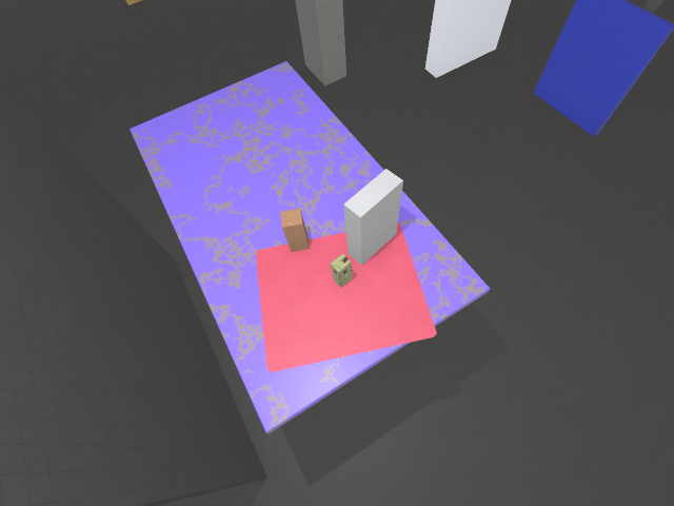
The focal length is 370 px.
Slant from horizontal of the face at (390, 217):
90°
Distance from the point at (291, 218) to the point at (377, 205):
22 centimetres
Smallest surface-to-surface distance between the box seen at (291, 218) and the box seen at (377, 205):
10 centimetres
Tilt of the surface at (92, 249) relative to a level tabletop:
90°
